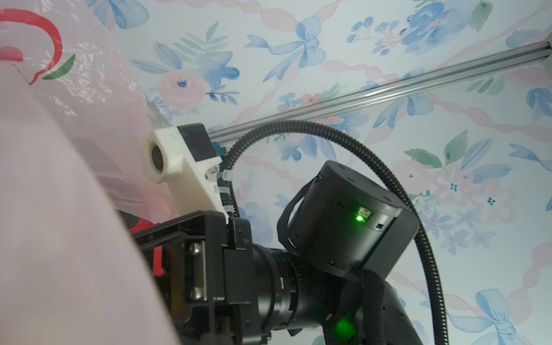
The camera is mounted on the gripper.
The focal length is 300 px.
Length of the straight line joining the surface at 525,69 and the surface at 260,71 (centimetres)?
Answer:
Roughly 68.4 cm
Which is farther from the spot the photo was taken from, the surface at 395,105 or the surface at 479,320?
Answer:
The surface at 395,105
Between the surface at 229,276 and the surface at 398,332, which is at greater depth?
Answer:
The surface at 398,332
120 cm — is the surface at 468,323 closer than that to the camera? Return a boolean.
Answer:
True
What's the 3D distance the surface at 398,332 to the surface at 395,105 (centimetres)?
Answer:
Roughly 77.1 cm
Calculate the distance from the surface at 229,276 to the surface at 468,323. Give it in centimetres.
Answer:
Roughly 76.1 cm
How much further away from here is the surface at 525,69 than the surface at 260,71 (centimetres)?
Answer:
Roughly 17.6 cm
